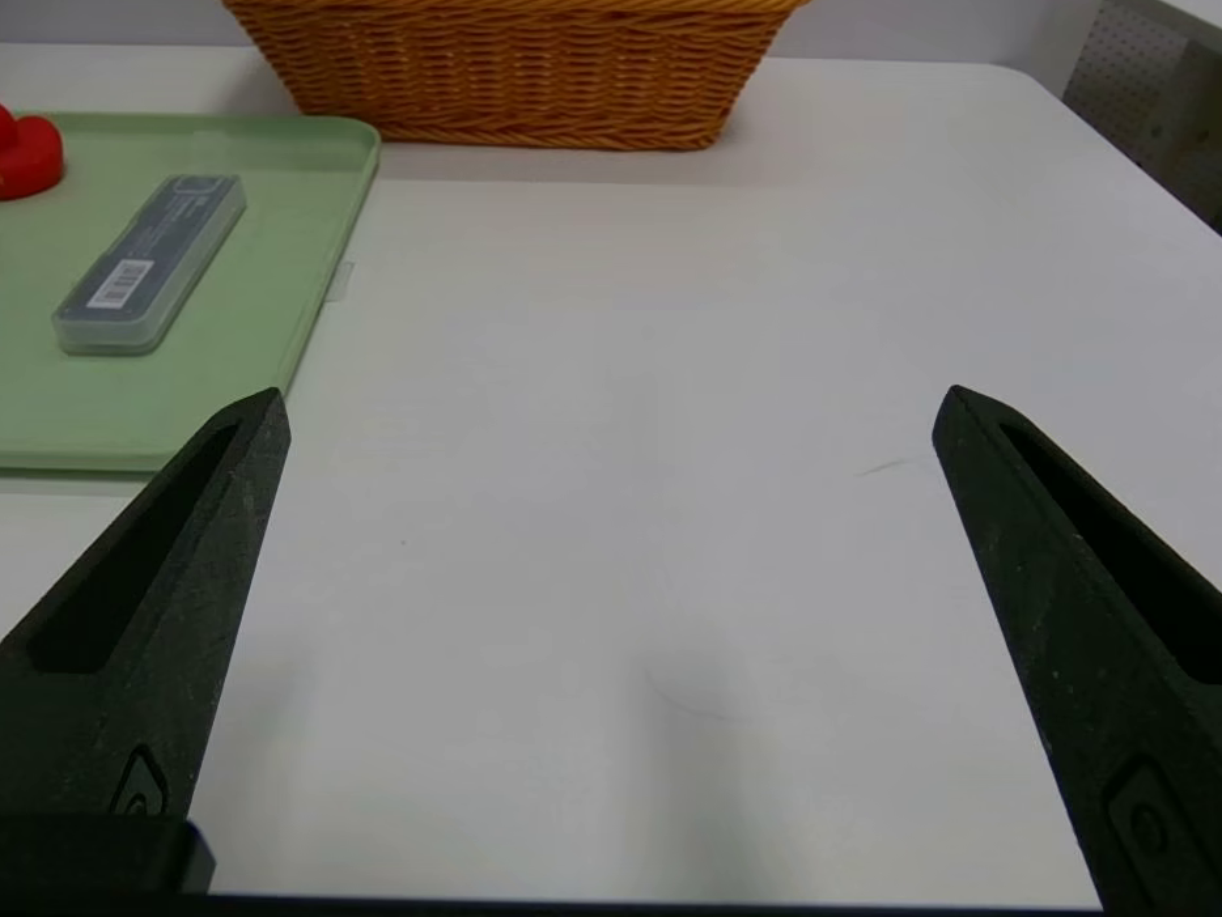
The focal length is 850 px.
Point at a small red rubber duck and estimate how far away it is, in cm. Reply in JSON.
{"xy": [8, 147], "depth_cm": 38.2}
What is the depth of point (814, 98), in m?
0.50
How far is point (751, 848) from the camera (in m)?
0.18
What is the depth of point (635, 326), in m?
0.32
